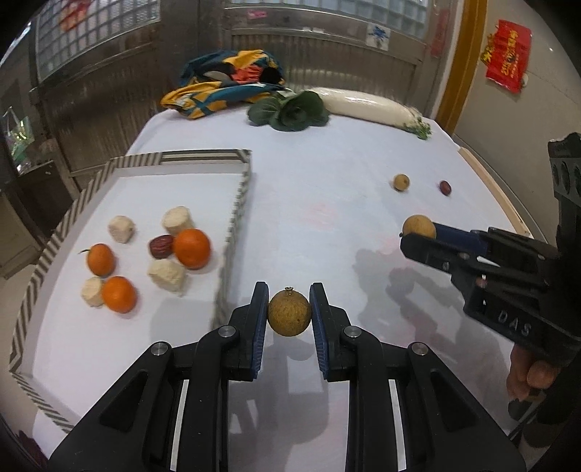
How far from the camera would you say the tan longan near [289, 313] is? [metres] Reply in plain English.
Seen from the camera, the tan longan near [289, 313] lies at a depth of 0.103 meters.
Can you tell if the red date near [445, 187] is closer to the camera than the striped tray near [238, 203]? Reply YES or NO.
NO
Give me the depth of the colourful cloth bag near [225, 81]. [metres] Reply in plain English.
Relative to the camera, the colourful cloth bag near [225, 81] sits at a depth of 0.413 meters.
I'd like the distance from the camera to the long white radish near [366, 105]. [metres] Reply in plain English.
The long white radish near [366, 105] is at a depth of 0.433 meters.
0.5 meters — is the surface at [124, 202] closer than that to the camera? Reply YES or NO.
YES
I want to know how far the surface at [270, 147] is from the camera. [metres] Reply in plain English.
In camera coordinates, the surface at [270, 147] has a depth of 0.334 meters.
Given the surface at [419, 287] and the surface at [202, 118], return the one closer to the camera. Reply in plain English.
When the surface at [419, 287] and the surface at [202, 118] are compared by distance to the camera, the closer is the surface at [419, 287].
The surface at [300, 386] vs the surface at [171, 233]: is the first one farther from the camera? Reply YES or NO.
NO
